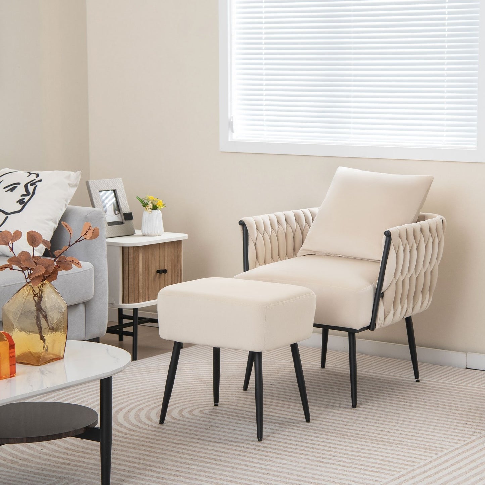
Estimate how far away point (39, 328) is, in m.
3.434
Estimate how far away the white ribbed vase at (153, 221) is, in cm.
634.8
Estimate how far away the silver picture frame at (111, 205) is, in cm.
636.2
